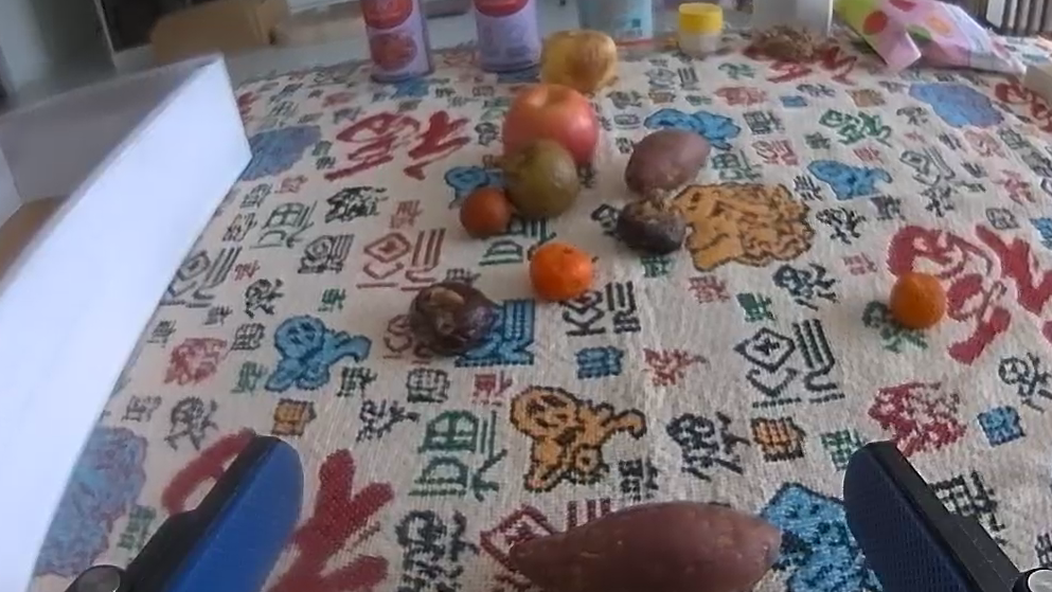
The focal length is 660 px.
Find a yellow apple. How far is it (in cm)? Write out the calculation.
Pixel: (580, 59)
Endpoints: (543, 51), (617, 69)
Span in pixels = √((617 − 543)² + (69 − 51)²) = 76 px
True span ≈ 6.8 cm
Distance from the camera = focal length × true span / span in pixels = 660 × 6.8 / 76 = 59.1 cm
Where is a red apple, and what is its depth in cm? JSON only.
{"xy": [548, 122], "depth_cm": 43.4}
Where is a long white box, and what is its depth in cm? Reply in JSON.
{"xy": [47, 234], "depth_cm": 27.0}
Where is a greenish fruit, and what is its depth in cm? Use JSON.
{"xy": [542, 177], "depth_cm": 39.6}
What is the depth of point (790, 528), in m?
0.234
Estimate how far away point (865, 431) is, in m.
0.268
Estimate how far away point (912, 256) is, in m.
0.364
